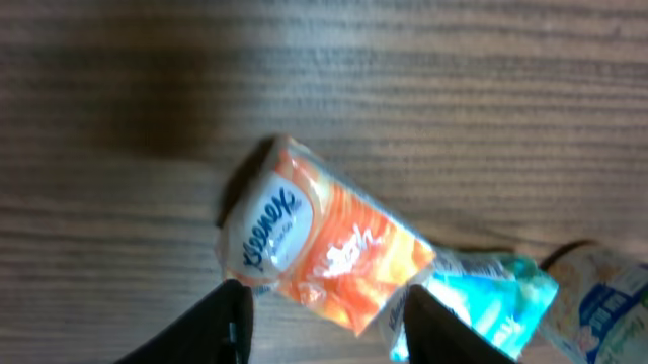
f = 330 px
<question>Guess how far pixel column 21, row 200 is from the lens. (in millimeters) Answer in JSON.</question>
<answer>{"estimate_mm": 112}</answer>
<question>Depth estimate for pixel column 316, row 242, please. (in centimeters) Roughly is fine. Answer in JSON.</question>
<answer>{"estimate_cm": 11}</answer>
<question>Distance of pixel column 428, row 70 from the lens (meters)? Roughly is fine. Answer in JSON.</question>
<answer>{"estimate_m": 0.13}</answer>
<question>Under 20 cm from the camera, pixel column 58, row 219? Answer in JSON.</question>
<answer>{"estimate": true}</answer>
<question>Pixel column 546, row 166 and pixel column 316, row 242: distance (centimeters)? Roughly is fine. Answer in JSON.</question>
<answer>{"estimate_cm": 13}</answer>
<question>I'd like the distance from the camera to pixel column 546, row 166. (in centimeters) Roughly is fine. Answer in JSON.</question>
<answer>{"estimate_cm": 17}</answer>
